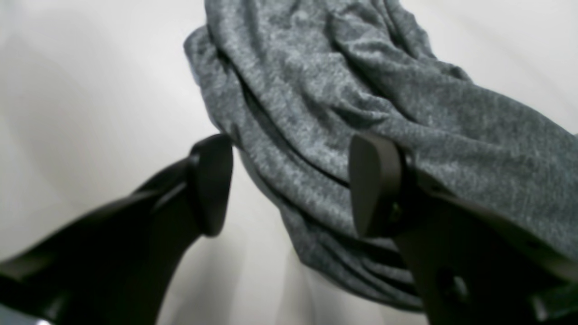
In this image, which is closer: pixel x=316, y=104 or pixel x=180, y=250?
pixel x=180, y=250
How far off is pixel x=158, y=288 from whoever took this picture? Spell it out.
seven centimetres
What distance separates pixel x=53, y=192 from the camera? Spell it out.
fifteen centimetres
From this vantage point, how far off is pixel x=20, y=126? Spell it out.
sixteen centimetres
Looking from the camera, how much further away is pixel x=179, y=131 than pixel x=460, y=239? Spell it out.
eleven centimetres
